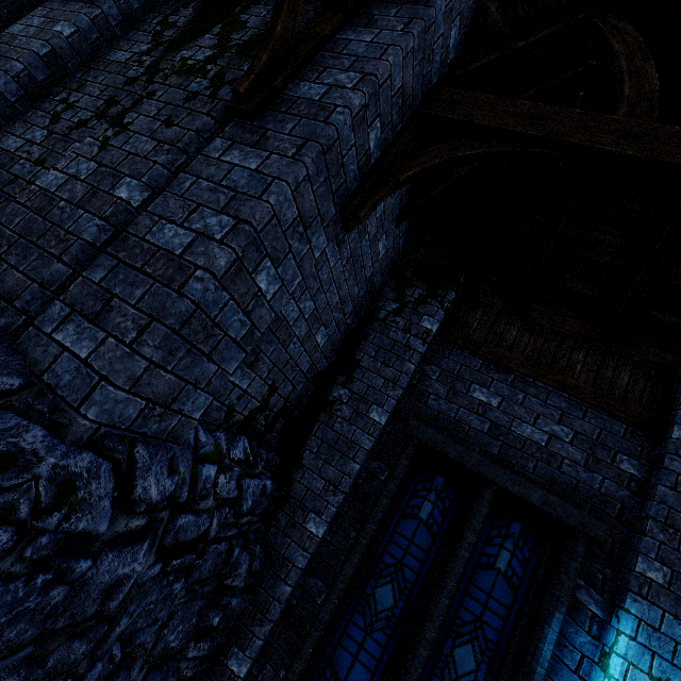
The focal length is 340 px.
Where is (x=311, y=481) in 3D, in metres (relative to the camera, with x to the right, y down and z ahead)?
(-0.36, 1.73, 4.18)

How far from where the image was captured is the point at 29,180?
309 centimetres

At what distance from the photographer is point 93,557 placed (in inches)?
67.6

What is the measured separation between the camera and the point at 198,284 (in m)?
1.86

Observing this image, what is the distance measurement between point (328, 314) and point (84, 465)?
287 centimetres

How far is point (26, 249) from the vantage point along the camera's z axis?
222cm

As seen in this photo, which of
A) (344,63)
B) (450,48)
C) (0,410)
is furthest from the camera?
(450,48)

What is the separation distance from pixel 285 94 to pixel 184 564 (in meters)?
3.59

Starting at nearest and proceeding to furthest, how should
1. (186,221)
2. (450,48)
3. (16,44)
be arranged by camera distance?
1. (186,221)
2. (450,48)
3. (16,44)

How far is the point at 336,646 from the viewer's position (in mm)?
3975

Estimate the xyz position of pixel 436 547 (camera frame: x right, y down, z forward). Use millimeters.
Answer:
(1195, 2569, 4227)

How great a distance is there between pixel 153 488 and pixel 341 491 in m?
2.55

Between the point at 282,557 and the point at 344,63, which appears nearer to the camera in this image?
the point at 344,63

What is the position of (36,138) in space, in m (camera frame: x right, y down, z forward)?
(-3.01, -2.00, 3.38)

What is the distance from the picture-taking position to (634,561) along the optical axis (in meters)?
3.45

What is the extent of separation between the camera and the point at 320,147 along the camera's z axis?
2209mm

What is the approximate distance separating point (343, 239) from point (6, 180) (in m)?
3.17

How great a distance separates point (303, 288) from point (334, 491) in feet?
8.03

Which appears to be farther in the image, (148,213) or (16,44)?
(16,44)

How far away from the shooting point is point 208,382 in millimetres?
2252

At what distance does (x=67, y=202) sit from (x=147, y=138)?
73 centimetres

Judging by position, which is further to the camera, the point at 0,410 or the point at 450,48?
the point at 450,48

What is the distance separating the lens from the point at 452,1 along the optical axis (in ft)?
9.39
